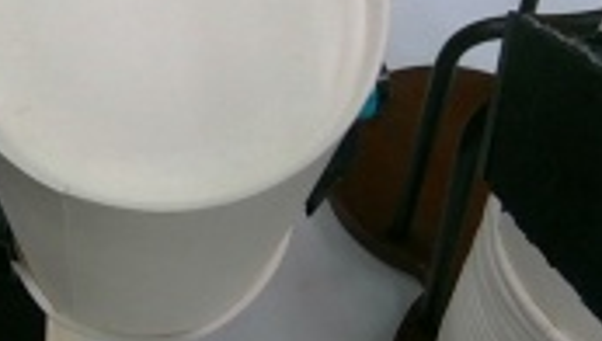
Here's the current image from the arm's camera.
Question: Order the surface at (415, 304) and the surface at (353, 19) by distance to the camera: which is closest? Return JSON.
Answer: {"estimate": "surface at (353, 19)"}

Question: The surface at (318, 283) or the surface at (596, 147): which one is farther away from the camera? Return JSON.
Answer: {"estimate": "surface at (318, 283)"}

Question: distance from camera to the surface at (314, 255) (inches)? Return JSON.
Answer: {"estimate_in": 12.6}

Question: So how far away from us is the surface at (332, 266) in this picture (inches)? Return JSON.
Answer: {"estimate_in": 12.5}

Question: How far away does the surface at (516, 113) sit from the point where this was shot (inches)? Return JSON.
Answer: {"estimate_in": 4.2}

